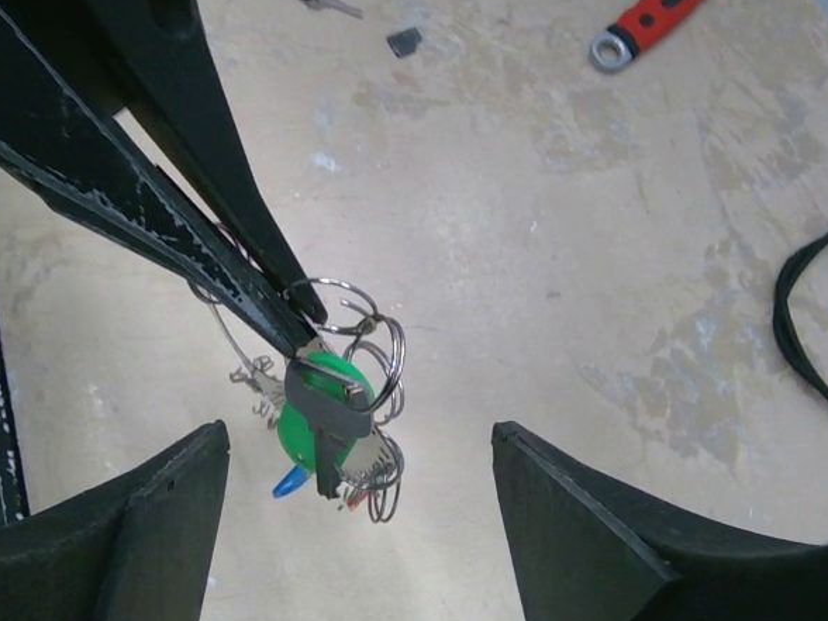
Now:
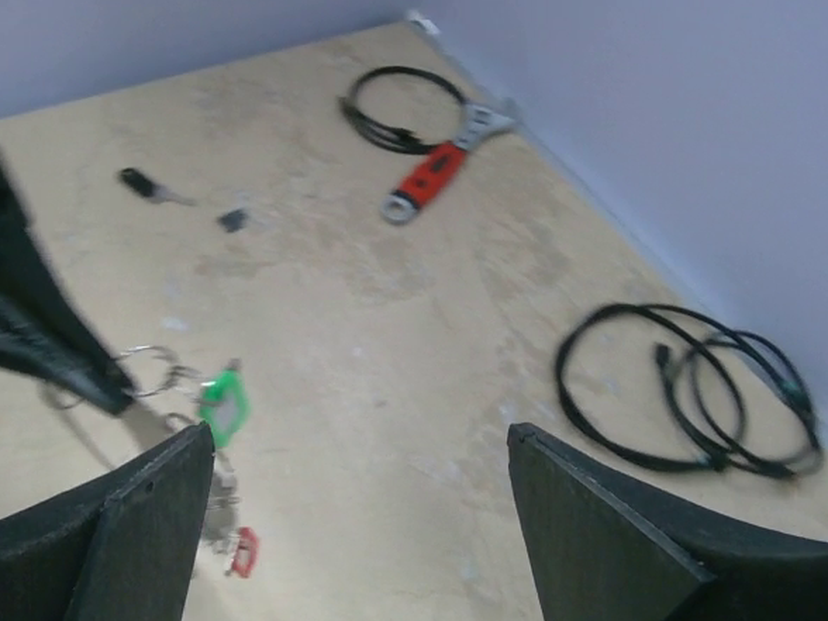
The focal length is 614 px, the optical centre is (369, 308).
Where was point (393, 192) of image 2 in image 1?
[608, 27]
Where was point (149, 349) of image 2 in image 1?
[294, 190]
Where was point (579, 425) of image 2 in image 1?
[793, 362]
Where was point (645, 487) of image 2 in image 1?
on the gripper
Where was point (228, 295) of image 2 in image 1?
[390, 135]
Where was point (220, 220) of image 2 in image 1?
[389, 39]
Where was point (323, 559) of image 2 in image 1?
[463, 458]
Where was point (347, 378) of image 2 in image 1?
[517, 256]
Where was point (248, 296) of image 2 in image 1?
[413, 140]
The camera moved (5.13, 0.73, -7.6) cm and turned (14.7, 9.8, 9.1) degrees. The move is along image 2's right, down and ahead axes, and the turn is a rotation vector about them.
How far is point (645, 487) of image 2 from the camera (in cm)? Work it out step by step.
Match in image 1: it moves with the camera, so can't triangulate
Estimated depth ≈ 9.4 cm
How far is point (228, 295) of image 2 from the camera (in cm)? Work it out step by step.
Match in image 1: (390, 135)
Lens distortion: small
Corrected for the turn = (390, 135) rotated by (-14.7, -9.8, -9.1) degrees = (271, 303)
Parallax in x = 271 − 228 = 43 px
Pixels from centre = 271 − 369 = -98 px
Depth = (focal length × move right − pixels from centre × move ahead) / parallax = (614 × 5.13 − (-98) × (-7.6)) / 43 = (3149.82 − 744.8) / 43 = 2405.02 / 43 = 55.9 cm
